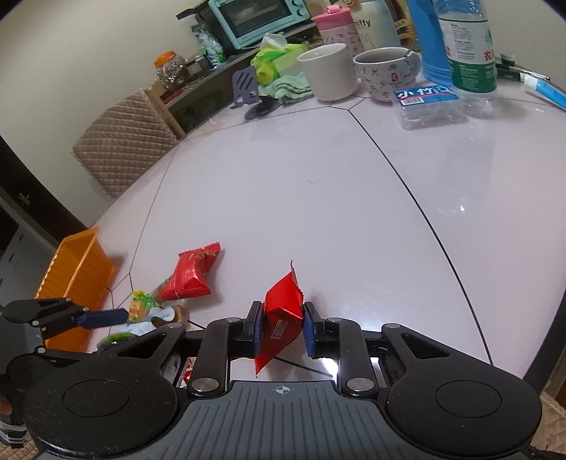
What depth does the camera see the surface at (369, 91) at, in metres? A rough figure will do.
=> Approximately 0.32 m.
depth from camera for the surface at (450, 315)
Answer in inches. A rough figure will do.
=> Approximately 6 in.
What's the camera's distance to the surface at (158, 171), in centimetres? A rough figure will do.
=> Approximately 53 cm.
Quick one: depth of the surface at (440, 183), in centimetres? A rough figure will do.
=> Approximately 21 cm.
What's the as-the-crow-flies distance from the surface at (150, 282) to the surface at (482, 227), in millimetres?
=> Approximately 357 mm.
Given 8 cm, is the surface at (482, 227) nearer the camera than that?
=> No.
